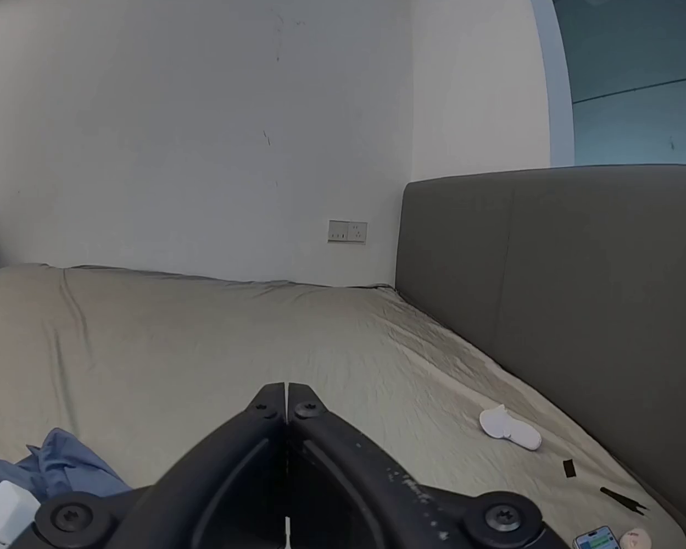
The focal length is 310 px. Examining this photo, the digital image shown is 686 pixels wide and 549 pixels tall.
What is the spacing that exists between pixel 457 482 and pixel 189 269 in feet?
4.26

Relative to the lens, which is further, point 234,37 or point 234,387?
point 234,37

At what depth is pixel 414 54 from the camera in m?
1.27

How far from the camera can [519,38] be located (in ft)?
2.10

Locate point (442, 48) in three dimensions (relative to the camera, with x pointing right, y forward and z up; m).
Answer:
(0.455, 1.041, 0.916)

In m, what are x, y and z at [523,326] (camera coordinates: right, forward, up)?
(0.427, 0.662, -0.125)

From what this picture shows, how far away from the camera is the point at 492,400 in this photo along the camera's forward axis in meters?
0.61

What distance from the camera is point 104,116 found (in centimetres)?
102.5

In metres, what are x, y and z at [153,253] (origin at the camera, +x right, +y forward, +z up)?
(-0.856, 1.235, 0.088)

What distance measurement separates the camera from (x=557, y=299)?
0.56 m

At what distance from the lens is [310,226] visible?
1.37 meters

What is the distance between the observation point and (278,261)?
1.38 meters

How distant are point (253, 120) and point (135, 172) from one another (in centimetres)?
59.4

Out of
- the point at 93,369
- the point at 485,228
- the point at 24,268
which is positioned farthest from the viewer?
the point at 24,268

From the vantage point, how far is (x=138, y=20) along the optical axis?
3.075 ft

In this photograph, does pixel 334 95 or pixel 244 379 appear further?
pixel 334 95

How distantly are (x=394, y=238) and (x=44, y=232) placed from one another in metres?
1.78

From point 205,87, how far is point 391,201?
39.72 inches

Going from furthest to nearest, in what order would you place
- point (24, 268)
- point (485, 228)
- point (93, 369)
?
point (24, 268), point (485, 228), point (93, 369)

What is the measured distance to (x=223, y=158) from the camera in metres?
1.22

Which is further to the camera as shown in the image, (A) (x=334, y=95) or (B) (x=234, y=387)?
(A) (x=334, y=95)

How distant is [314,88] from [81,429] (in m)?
1.45

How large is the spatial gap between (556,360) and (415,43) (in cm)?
148.1
